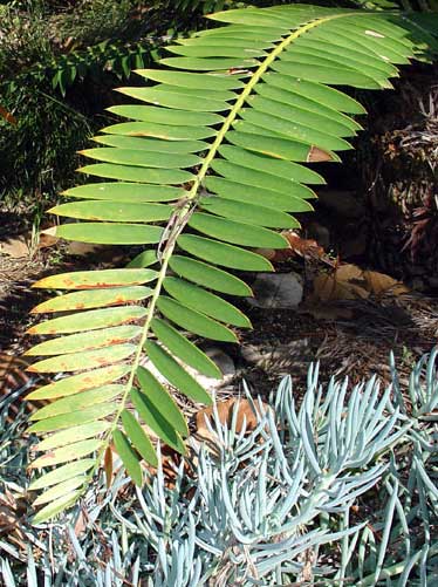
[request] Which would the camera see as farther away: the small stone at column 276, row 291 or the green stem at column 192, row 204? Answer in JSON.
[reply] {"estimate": "small stone"}
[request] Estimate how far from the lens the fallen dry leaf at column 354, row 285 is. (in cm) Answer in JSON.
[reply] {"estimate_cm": 215}
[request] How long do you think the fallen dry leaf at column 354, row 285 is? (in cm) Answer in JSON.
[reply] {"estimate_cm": 14}
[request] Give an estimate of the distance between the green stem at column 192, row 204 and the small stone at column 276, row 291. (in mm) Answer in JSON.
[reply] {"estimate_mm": 549}
